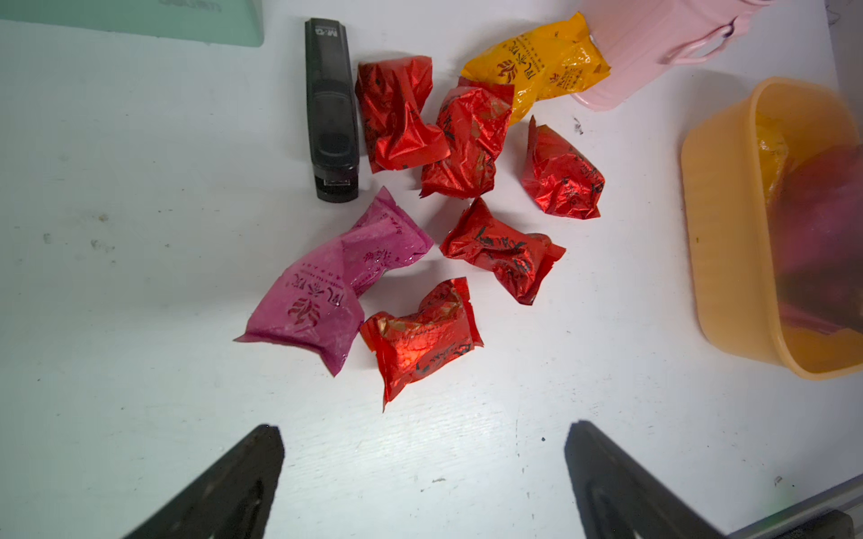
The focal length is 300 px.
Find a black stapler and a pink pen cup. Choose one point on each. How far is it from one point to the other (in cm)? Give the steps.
Black stapler: pixel (331, 112), depth ≈ 18.0 cm
Pink pen cup: pixel (654, 41), depth ≈ 21.8 cm
Difference in the image plane ≈ 23.1 cm
Depth difference = 21.8 - 18.0 = 3.8 cm
Distance = √(difference in the image plane² + depth difference²) = √(23.1² + 3.8²) = 23.4 cm
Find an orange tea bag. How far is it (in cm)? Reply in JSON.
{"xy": [536, 61], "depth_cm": 22.0}
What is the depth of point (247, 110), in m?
0.206
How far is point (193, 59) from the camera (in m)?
0.199
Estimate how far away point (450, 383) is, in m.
0.229
